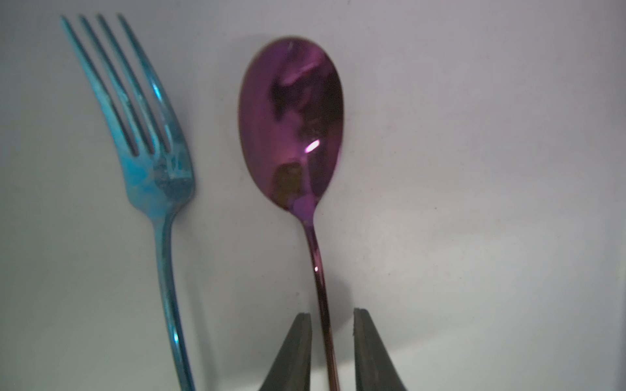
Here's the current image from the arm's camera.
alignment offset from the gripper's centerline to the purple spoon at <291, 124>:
left by 0.008m, up by 0.075m
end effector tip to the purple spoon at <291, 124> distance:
0.076m
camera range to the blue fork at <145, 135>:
0.074m
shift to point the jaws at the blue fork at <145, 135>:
left by 0.058m, up by 0.071m
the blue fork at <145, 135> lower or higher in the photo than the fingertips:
higher
